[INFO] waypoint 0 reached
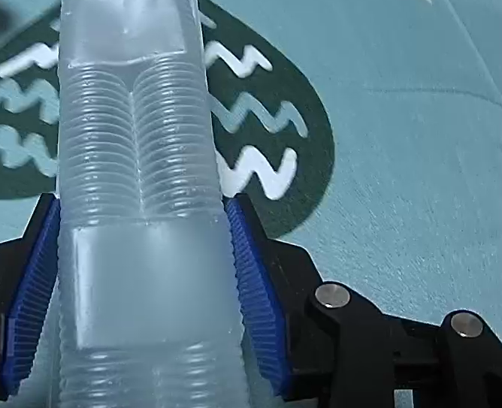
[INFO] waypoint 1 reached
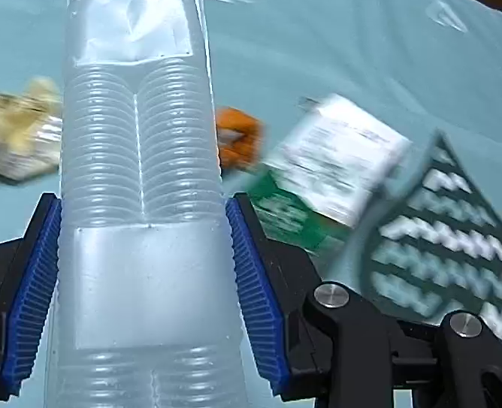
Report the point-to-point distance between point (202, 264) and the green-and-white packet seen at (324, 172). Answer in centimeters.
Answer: 12.9 centimetres
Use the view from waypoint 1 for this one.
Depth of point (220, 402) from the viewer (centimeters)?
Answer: 10.5 centimetres
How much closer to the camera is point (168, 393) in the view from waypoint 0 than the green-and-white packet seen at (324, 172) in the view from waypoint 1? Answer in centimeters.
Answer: 12.9 centimetres
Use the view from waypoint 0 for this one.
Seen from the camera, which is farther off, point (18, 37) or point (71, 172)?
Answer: point (18, 37)
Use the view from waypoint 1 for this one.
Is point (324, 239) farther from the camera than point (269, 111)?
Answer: no
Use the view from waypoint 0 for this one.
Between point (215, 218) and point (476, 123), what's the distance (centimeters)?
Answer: 15.0 centimetres
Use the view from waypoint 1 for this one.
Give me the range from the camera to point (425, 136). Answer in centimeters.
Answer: 32.2 centimetres
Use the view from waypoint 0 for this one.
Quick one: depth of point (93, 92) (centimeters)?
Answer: 12.4 centimetres
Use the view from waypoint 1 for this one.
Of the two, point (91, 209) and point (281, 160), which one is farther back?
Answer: point (281, 160)
